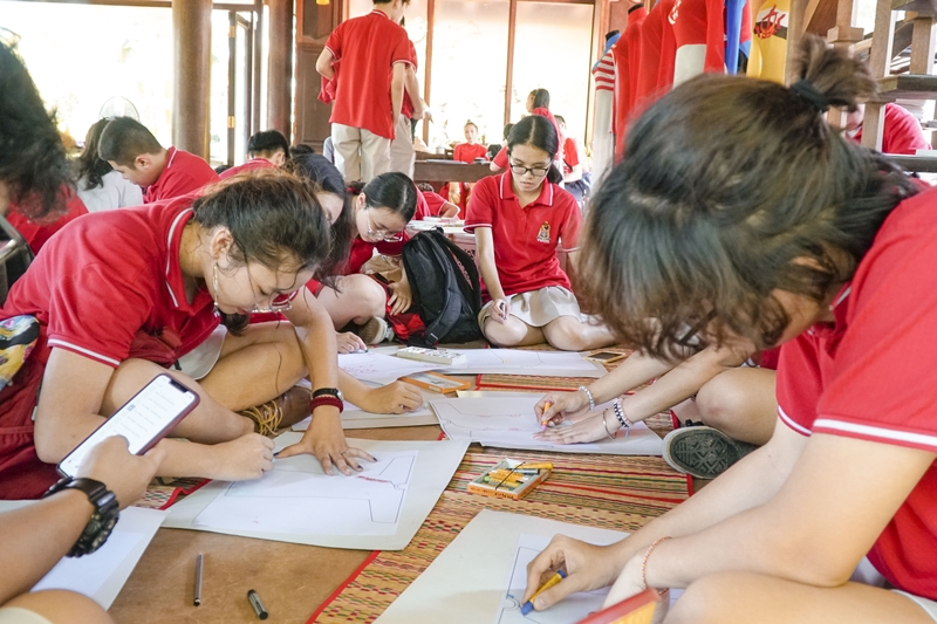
I need the width of the black sneaker at [703, 451]. In meters, please. Format: JSON
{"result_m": 0.11}
Tell me the distance from the camera to the black sneaker at [703, 451]. In meters, please. Format: JSON
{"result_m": 2.66}
Of the girl wearing eyeglasses at [528, 246] and the paper with drawing lines at [524, 426], which is a longer way from the camera? Format: JSON
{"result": "girl wearing eyeglasses"}
Say the depth of the black backpack at [443, 288]. In meters, please. Format: JSON
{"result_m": 4.11}
